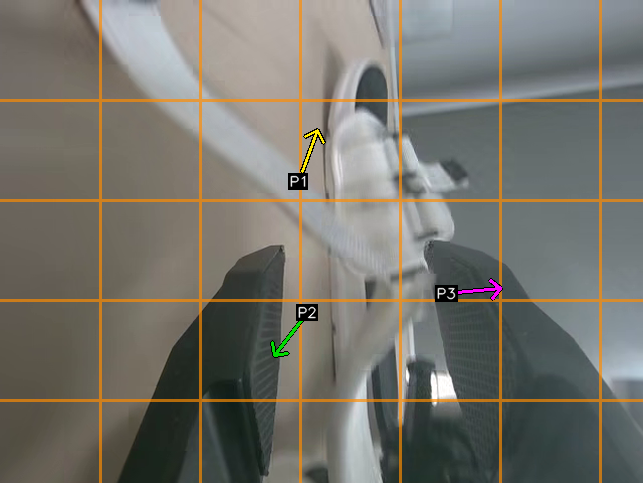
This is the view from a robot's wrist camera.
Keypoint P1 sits 11.1 inches from the camera.
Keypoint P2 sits 3.3 inches from the camera.
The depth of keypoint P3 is 2.9 inches.
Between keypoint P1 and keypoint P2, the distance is 8.8 inches.
